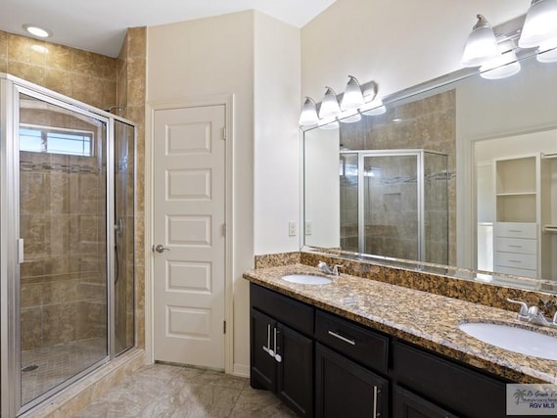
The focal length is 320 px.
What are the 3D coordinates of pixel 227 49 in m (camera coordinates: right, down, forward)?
(-0.38, -1.19, 2.37)

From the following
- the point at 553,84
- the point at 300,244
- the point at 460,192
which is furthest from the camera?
the point at 300,244

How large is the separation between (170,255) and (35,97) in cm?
133

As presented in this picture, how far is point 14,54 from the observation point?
2560mm

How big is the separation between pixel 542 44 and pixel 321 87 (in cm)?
132

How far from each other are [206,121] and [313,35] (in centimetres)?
105

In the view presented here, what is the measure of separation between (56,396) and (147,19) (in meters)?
2.61

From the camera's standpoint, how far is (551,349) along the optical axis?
43.6 inches

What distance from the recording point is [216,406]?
6.47 ft

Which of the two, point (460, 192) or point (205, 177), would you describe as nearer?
point (460, 192)

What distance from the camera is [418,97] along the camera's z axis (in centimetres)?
180

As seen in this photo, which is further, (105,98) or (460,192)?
(105,98)

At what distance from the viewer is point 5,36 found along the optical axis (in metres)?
2.52

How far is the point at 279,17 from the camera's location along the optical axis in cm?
242

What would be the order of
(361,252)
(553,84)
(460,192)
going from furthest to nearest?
(361,252) → (460,192) → (553,84)

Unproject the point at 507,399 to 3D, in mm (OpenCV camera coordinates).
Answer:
(623, 520, 898)

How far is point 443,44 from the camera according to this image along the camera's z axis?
1643 millimetres

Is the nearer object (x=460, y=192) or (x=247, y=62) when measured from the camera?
(x=460, y=192)

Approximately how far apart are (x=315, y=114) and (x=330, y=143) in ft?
0.78

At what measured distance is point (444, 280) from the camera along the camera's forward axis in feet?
5.31

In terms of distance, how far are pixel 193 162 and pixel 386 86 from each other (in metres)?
1.43

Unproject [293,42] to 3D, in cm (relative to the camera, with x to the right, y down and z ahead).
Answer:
(11, -131, 253)

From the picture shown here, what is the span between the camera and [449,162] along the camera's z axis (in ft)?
5.37
